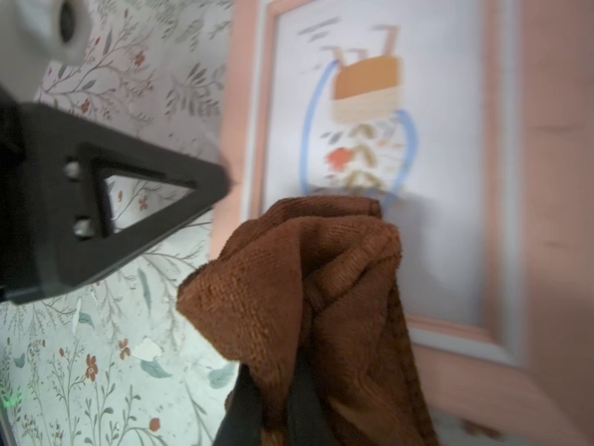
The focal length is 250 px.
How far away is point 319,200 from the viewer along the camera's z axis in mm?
112

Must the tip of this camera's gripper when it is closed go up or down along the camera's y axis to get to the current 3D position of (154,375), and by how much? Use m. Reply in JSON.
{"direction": "down", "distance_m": 0.049}

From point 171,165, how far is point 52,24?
0.076 metres

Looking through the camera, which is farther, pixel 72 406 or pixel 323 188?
pixel 72 406

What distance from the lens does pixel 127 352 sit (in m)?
0.177

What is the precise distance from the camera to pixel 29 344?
237 mm

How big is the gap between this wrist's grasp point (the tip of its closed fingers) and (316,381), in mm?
17

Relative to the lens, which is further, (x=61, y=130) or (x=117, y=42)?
(x=117, y=42)

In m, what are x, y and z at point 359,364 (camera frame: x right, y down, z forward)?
(0.020, 0.044, 0.086)

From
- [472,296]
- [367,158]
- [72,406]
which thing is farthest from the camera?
[72,406]

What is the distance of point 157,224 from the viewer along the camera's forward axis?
102mm

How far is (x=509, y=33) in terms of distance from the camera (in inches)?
4.18

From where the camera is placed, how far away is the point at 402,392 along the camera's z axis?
0.097 m

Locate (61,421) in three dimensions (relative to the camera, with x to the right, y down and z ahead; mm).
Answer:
(-206, 162, 200)

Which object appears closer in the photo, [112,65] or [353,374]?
[353,374]

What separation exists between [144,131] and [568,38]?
24.7 centimetres

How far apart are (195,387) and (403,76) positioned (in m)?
0.197

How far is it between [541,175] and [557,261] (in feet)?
0.094

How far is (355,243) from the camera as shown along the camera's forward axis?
3.80 inches

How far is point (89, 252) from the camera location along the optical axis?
82 millimetres

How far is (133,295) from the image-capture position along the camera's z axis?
0.181m

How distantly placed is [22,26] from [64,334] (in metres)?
0.233

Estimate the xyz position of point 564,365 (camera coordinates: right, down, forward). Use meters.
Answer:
(0.087, 0.044, 0.091)

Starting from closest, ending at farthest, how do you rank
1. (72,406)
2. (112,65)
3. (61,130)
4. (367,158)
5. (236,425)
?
(236,425)
(61,130)
(367,158)
(72,406)
(112,65)

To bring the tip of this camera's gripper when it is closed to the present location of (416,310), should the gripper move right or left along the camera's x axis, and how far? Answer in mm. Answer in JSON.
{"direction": "right", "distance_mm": 57}

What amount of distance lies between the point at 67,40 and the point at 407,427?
20.7cm

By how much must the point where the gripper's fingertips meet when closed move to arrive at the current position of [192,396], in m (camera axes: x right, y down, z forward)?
(-0.057, 0.051, 0.055)
